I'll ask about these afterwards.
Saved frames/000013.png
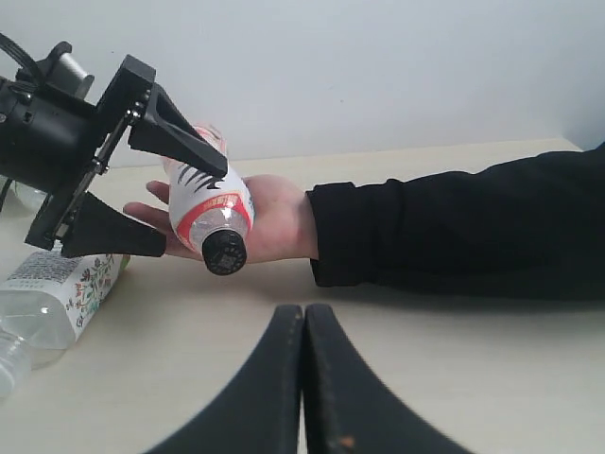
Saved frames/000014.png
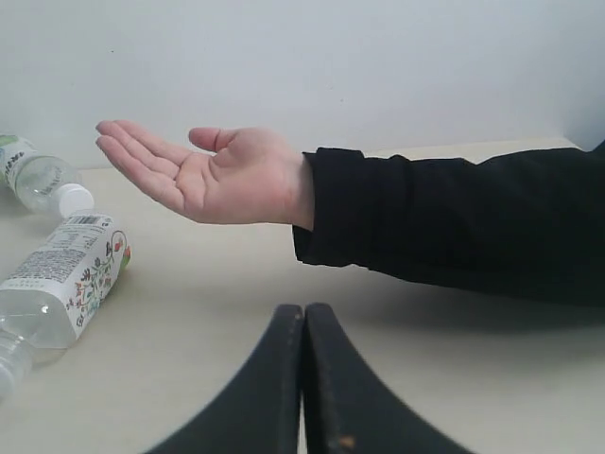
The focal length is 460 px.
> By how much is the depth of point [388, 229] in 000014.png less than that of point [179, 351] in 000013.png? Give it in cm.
6.8cm.
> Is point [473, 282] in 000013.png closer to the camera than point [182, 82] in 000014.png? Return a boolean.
True
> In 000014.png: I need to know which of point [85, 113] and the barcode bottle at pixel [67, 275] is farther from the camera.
Point [85, 113].
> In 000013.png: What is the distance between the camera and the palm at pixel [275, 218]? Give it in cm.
37.4cm.
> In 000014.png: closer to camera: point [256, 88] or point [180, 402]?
Point [180, 402].
